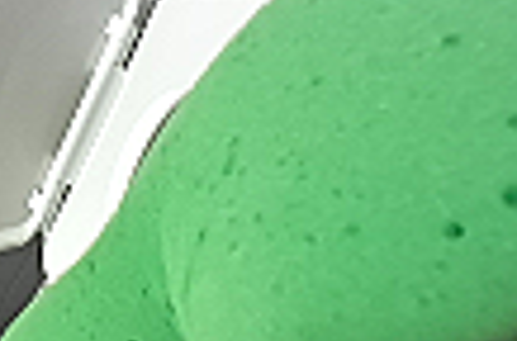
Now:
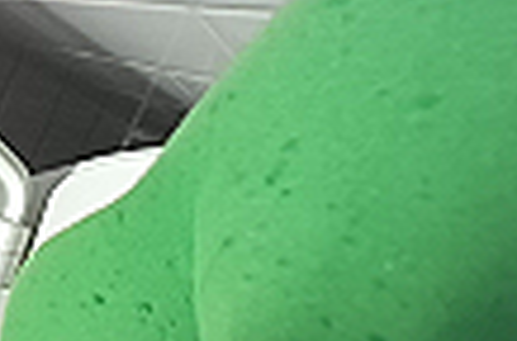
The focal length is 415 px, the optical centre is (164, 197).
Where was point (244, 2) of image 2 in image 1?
out of view
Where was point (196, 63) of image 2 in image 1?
out of view
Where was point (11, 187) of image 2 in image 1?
out of view
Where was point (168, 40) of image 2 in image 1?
out of view
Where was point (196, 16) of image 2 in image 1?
out of view
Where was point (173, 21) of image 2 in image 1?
out of view
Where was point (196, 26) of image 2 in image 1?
out of view
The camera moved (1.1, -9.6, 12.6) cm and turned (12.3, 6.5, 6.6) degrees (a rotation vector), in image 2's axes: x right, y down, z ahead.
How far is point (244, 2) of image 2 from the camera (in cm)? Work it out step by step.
In image 1: out of view, so can't triangulate
Estimated depth ~ 21.4 cm
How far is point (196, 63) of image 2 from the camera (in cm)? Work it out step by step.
In image 1: out of view, so can't triangulate
Estimated depth ~ 30.9 cm
